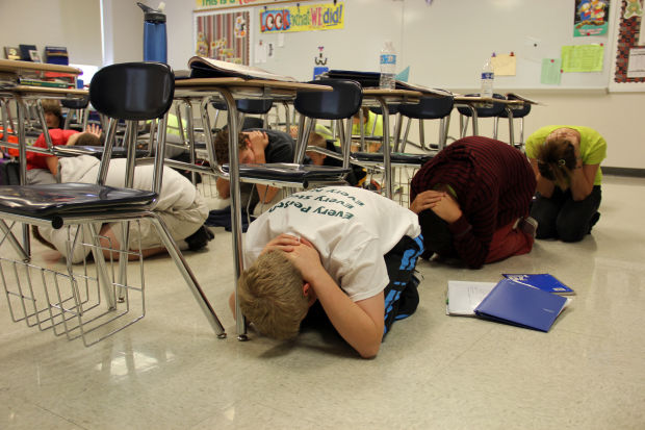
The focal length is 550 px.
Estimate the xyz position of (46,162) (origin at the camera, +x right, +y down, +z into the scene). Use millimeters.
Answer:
(-1464, -276, 2904)

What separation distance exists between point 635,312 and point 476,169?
71cm

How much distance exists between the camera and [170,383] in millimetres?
1238

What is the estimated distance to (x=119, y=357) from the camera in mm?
1369

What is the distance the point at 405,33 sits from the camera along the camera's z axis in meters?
6.19

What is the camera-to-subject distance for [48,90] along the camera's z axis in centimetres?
206

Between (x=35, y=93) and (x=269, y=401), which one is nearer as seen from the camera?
(x=269, y=401)

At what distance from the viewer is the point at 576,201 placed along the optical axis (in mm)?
2758

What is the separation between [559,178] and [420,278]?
43.4 inches

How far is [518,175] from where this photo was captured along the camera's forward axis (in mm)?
2279

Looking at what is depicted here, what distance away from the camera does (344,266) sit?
4.24ft

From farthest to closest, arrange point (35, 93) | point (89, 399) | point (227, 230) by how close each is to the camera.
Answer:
1. point (227, 230)
2. point (35, 93)
3. point (89, 399)

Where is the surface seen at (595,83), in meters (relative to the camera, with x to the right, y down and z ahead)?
(2.72, -1.31, 5.46)

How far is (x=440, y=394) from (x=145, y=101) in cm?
104

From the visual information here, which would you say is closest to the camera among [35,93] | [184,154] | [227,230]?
[35,93]

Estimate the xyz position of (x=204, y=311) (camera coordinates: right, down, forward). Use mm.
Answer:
(-318, 261, 1476)

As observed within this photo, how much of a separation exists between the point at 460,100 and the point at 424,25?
136 inches

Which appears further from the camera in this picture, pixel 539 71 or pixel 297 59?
pixel 297 59

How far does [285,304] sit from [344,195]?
1.31 ft

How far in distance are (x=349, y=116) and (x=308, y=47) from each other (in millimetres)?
5034

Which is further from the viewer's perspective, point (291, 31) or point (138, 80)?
point (291, 31)

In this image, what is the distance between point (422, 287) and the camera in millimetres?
1996

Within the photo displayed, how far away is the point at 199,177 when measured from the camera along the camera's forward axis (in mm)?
4848
